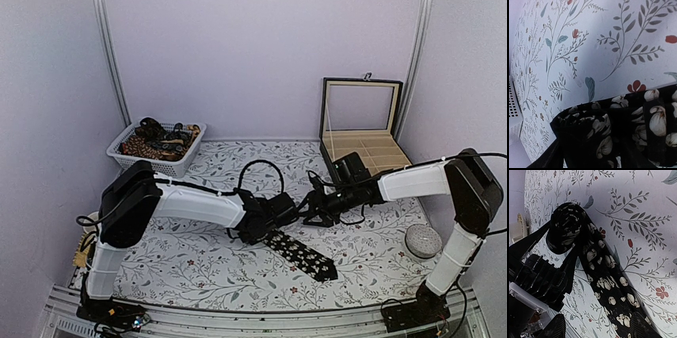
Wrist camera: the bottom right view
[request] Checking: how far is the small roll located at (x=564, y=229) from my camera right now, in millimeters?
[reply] around 177 mm
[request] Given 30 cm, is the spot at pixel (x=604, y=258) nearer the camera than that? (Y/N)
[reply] Y
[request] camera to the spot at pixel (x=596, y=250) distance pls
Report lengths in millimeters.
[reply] around 177 mm
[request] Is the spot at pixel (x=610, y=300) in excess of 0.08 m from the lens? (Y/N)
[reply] Y
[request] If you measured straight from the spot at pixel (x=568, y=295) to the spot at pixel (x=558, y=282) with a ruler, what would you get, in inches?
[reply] around 6.5 in
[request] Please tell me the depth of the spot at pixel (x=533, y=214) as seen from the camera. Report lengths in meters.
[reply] around 0.443 m
